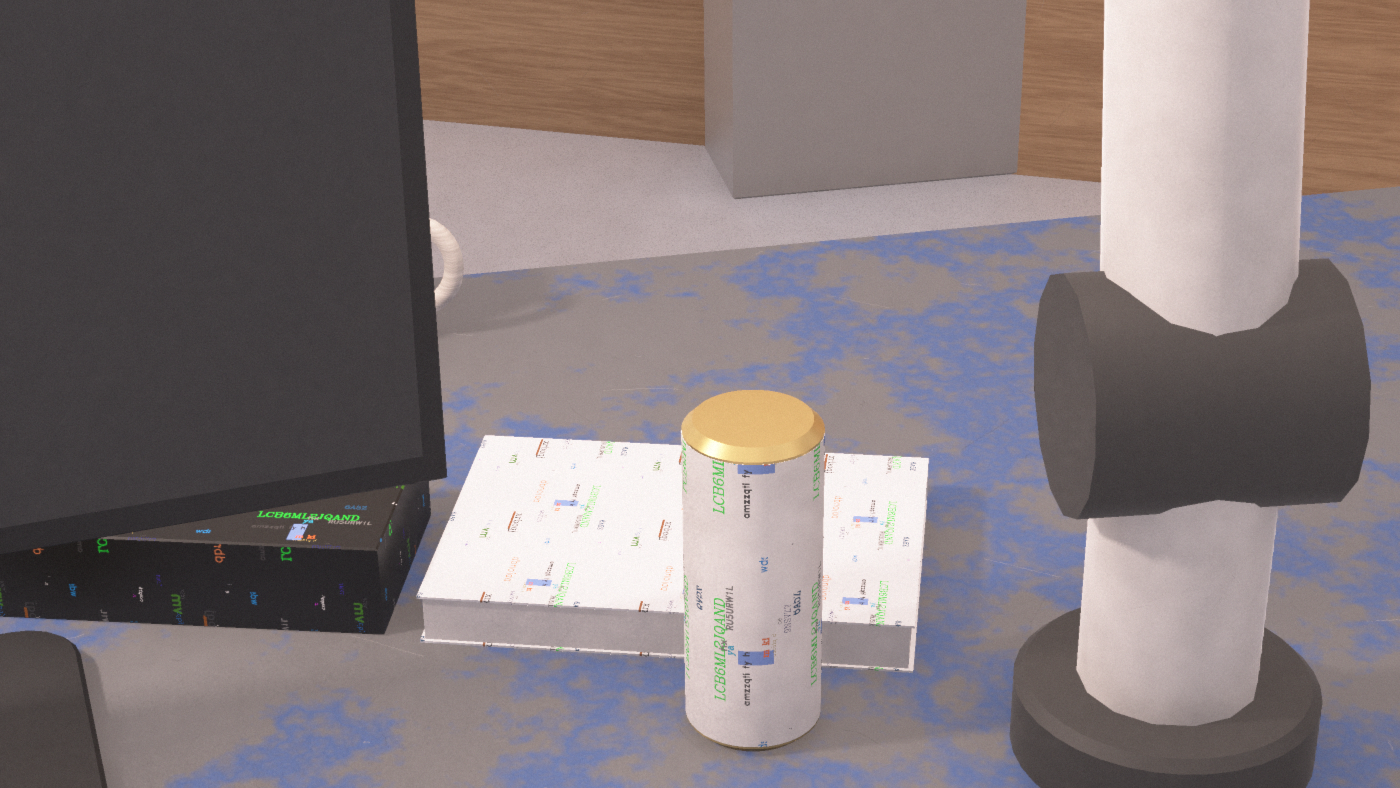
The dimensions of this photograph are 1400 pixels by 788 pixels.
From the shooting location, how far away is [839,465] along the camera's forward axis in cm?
107.4

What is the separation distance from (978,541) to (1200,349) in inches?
10.59

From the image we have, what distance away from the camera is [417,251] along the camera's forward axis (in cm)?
87.1

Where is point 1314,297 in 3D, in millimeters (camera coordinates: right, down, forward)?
(210, -33, 818)

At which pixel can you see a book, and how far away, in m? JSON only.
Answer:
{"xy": [618, 553], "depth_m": 1.009}

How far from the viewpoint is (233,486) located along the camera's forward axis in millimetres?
888

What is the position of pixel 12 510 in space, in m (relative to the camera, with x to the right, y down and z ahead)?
(-0.248, 0.042, 0.863)

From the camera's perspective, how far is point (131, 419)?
2.831 feet

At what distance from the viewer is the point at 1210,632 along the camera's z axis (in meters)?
0.856

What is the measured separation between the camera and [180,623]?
1003 mm

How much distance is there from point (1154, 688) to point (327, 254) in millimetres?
338

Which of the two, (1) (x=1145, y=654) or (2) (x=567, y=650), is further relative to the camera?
(2) (x=567, y=650)

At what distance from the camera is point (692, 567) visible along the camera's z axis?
2.932ft

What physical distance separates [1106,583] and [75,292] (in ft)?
1.251

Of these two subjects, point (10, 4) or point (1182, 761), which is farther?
point (1182, 761)

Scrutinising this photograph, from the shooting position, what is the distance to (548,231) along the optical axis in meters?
3.447

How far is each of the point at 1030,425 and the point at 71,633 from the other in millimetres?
457

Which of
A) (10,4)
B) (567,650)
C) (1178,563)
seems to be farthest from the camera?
(567,650)
